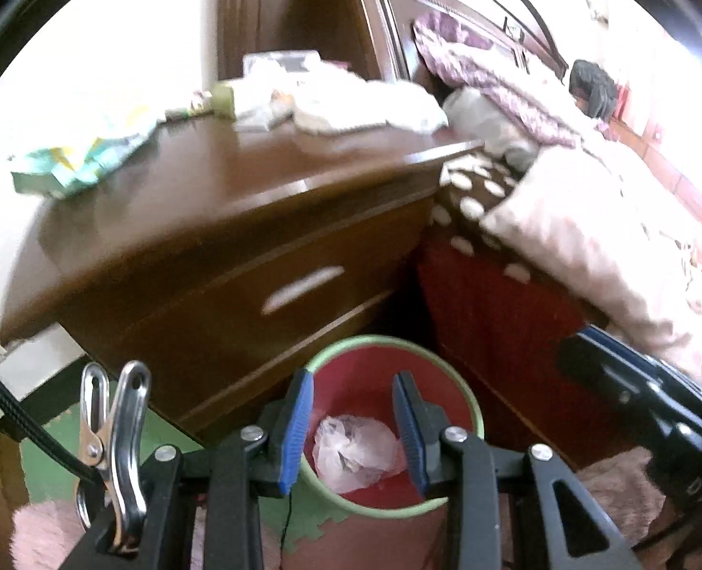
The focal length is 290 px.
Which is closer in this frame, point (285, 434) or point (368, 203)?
point (285, 434)

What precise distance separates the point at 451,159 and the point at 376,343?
0.857 feet

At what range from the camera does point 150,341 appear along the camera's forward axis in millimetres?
178

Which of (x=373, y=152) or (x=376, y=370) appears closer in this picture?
(x=373, y=152)

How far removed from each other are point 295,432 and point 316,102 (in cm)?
27.7

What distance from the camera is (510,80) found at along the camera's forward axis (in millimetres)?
359

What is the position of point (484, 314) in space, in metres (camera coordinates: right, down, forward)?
(0.185, 0.039, 0.373)

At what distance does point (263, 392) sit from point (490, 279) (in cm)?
32.5

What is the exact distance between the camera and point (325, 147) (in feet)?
0.657

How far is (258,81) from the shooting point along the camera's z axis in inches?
10.67

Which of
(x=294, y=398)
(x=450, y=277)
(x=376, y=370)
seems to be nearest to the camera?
(x=294, y=398)

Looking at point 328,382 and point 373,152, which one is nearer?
point 373,152

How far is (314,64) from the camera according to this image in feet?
1.008

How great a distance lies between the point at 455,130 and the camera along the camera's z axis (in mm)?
296

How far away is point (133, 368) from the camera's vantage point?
0.061 meters

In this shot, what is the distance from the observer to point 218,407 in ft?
0.974

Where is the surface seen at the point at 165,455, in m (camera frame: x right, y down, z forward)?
(-0.053, 0.047, 0.059)

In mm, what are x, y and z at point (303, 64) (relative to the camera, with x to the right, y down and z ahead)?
(-64, -302, 312)

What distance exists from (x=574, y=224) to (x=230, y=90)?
0.386 m

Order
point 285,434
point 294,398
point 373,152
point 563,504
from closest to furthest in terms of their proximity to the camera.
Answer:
1. point 563,504
2. point 285,434
3. point 294,398
4. point 373,152

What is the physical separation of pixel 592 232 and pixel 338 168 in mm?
253

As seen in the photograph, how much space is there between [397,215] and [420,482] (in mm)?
276

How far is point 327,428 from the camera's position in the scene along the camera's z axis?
477 mm
